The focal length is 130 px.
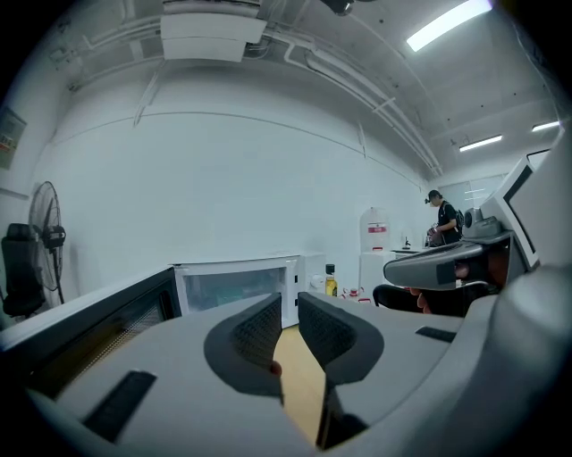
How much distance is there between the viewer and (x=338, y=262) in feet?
4.15

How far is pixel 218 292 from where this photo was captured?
1.677 feet

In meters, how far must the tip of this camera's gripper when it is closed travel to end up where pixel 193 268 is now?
0.28

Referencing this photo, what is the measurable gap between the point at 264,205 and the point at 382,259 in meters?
1.23

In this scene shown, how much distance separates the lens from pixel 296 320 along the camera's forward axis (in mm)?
390

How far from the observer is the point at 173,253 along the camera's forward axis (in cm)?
73.9

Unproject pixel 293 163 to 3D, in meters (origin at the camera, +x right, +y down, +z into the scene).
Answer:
(0.054, -0.574, 1.143)

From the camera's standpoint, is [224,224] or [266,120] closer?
[224,224]

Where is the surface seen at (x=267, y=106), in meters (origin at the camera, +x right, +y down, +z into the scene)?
(-0.200, -1.220, 1.081)

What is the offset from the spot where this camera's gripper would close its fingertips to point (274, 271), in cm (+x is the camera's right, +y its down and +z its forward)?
(-5.4, 10.6, 36.1)

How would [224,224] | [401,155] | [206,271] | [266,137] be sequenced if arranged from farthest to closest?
[401,155] > [266,137] > [224,224] > [206,271]

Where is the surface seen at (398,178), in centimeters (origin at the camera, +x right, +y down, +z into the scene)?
(208.9, -92.3, 205.2)

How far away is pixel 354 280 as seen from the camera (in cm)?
134.7

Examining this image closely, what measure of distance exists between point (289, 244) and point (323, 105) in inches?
73.12

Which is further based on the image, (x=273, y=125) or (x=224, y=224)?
(x=273, y=125)

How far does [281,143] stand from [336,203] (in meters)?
0.78

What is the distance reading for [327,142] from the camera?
1.35 metres

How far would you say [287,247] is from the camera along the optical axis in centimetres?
106.3

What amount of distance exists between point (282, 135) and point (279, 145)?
14.2cm

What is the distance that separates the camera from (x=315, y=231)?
3.859 ft

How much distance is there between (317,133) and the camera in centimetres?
130.3

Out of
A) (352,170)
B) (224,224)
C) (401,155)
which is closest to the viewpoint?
(224,224)

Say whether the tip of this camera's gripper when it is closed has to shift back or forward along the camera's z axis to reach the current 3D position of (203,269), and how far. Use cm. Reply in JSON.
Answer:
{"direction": "forward", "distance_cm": 17.4}

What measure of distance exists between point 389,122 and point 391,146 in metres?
0.76

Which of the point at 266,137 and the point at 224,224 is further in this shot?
the point at 266,137

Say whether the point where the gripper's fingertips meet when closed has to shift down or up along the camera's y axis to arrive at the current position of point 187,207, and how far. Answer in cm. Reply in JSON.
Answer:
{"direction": "up", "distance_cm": 19.0}

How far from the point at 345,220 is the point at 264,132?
115.3 cm
